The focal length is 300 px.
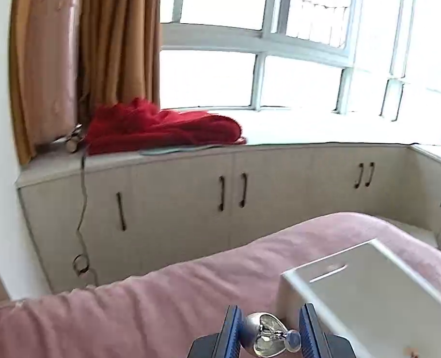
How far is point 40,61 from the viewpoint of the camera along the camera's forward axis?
2.568 feet

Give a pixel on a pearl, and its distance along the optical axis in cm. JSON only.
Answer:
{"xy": [266, 336], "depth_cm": 9.9}

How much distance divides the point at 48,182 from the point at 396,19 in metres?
2.462

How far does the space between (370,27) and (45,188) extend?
2.160 m

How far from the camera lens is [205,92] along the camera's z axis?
155.8 cm

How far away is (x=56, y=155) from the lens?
918 mm

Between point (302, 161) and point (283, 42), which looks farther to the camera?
point (283, 42)

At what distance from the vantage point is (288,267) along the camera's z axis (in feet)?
1.669

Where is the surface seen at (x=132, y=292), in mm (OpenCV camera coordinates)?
(-156, 185, 466)

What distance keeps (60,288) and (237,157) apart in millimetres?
770

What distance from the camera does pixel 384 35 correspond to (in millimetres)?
1832

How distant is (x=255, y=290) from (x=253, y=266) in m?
0.063

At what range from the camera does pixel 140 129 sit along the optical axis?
95.5 cm

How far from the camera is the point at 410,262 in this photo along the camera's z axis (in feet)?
1.587

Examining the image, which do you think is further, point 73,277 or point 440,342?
point 73,277

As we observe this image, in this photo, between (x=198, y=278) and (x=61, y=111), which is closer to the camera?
(x=198, y=278)

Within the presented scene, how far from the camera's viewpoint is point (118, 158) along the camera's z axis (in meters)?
0.874

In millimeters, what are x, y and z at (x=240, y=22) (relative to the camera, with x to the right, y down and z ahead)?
(73, -861, 1468)

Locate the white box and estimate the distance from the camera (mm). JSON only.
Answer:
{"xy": [384, 294], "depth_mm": 389}

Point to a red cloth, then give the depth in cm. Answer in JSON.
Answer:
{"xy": [161, 127], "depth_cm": 96.3}
